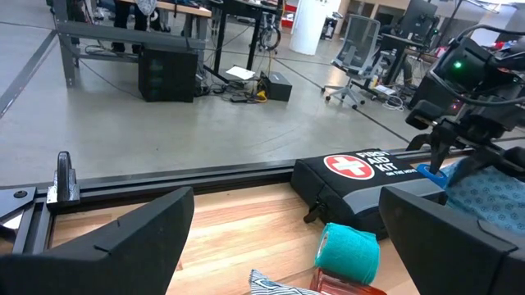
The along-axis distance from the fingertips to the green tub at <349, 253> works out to 106 millimeters.
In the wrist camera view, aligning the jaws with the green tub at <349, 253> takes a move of 69 millimeters to the right and 123 millimeters down.
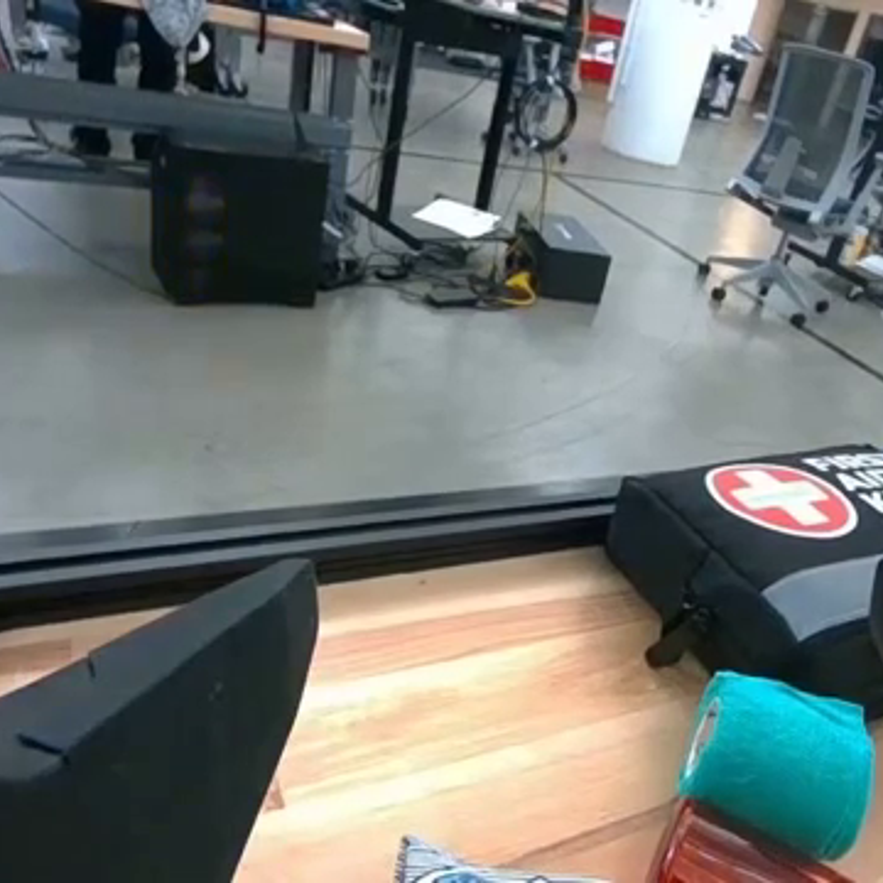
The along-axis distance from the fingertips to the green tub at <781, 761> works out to 106 millimeters.
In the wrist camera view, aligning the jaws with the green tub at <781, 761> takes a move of 69 millimeters to the right and 124 millimeters down.
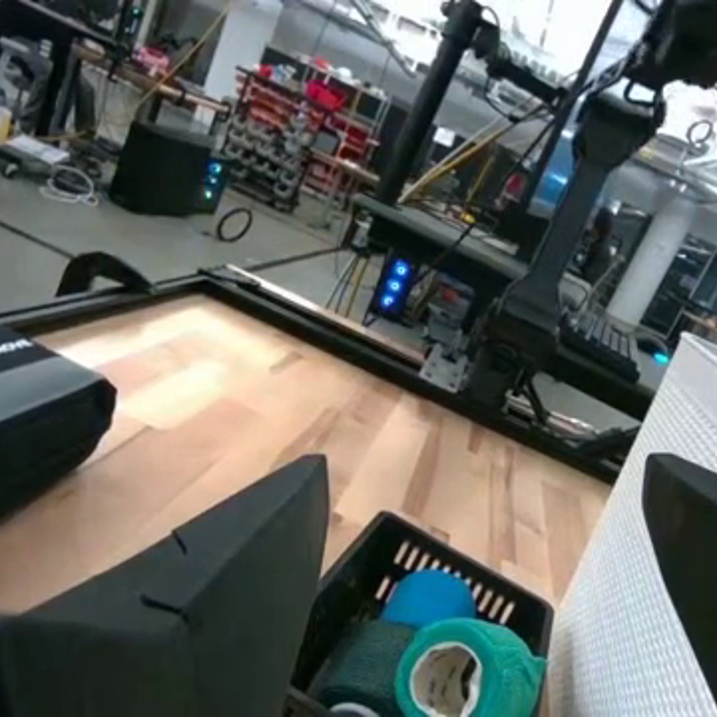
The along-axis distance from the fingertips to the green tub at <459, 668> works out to 112 millimeters.
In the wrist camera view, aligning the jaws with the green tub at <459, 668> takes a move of 0 millimeters to the left and 154 millimeters down.
